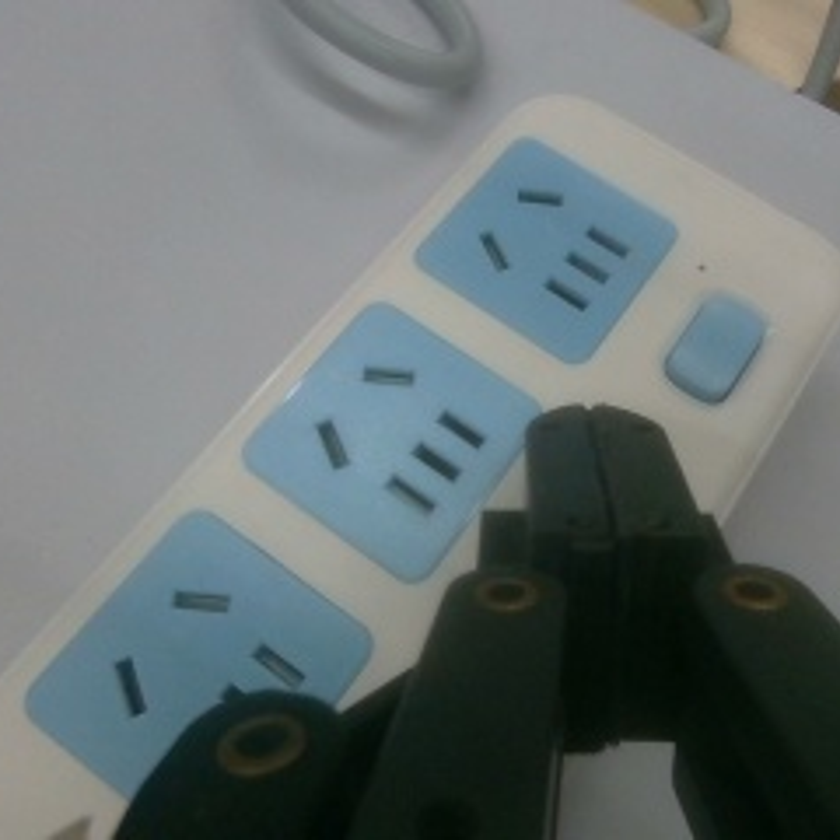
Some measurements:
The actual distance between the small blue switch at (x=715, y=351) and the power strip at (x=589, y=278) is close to 24mm.
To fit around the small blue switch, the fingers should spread 11mm.
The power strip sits 128mm from the camera.
